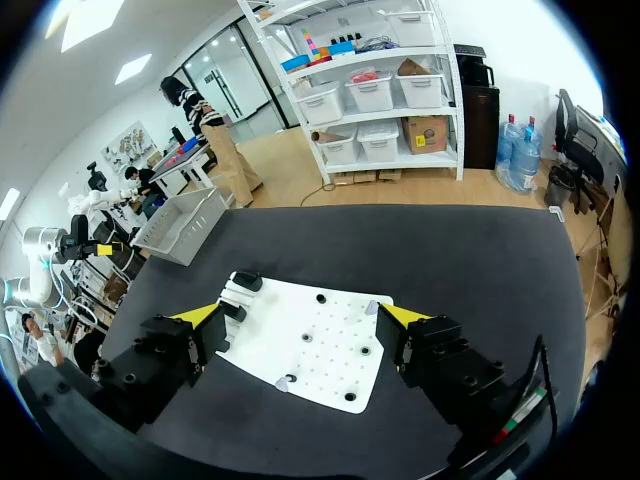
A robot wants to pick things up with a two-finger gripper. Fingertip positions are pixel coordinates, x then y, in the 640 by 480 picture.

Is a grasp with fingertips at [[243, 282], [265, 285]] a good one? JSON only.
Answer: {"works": false, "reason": "finger_hits_object"}

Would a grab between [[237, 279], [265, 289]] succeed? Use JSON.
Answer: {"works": true}

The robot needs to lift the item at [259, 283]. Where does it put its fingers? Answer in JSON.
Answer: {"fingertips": [[239, 297], [269, 270]]}

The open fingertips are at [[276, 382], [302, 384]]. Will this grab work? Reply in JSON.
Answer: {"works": true}

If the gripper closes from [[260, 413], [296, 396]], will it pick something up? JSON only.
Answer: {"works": false, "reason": "slips"}

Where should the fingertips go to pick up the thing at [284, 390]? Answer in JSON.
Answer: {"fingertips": [[276, 374], [302, 394]]}

